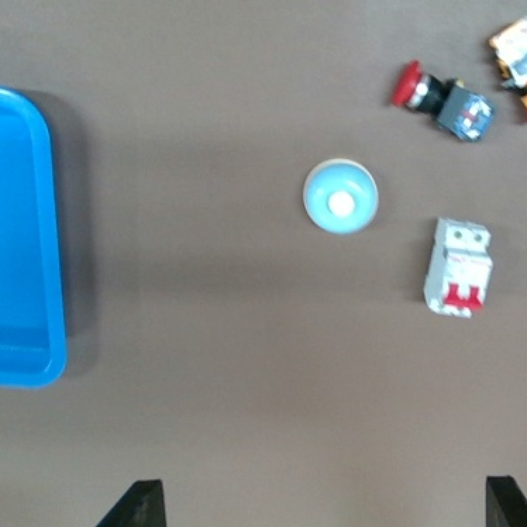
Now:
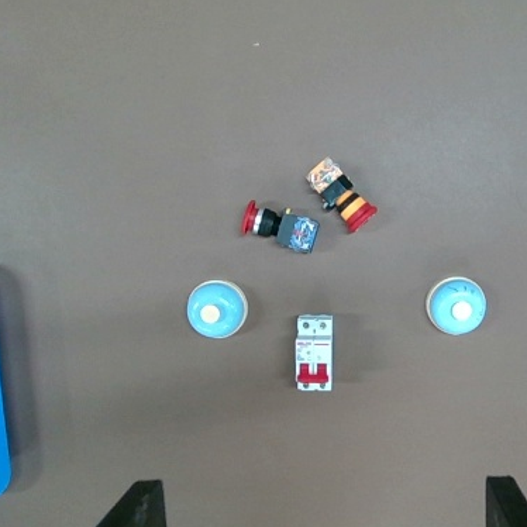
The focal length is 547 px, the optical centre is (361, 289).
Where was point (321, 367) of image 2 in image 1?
[474, 290]
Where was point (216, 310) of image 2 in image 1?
[350, 200]
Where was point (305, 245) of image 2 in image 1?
[471, 133]
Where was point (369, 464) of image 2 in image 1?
[479, 395]
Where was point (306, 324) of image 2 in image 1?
[458, 234]
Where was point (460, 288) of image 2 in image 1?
out of view
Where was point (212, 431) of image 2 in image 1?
[307, 339]
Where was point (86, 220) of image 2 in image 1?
[184, 52]
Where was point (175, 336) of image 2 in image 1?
[281, 221]
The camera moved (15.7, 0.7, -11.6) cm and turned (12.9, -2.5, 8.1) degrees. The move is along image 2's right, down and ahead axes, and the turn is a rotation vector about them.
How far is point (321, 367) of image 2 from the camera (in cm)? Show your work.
Same point in image 1: (474, 290)
Lens distortion: small
Without the rotation = (474, 290) rotated by (-12.9, 2.5, -8.1) degrees = (510, 397)
Disparity in x = 510 - 321 = 189 px
Pixels from centre = 510 - 361 = 149 px
Depth = (focal length * move right - pixels from centre * move ahead) / disparity = (547 * 15.7 - 149 * (-11.6)) / 189 = (8587.9 - (-1728.4)) / 189 = 10316.3 / 189 = 54.6 cm
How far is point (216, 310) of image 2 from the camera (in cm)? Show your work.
Same point in image 1: (350, 200)
Lens distortion: small
Without the rotation = (350, 200) rotated by (-12.9, 2.5, -8.1) degrees = (370, 324)
Disparity in x = 370 - 216 = 154 px
Pixels from centre = 370 - 361 = 9 px
Depth = (focal length * move right - pixels from centre * move ahead) / disparity = (547 * 15.7 - 9 * (-11.6)) / 154 = (8587.9 - (-104.4)) / 154 = 8692.3 / 154 = 56.4 cm
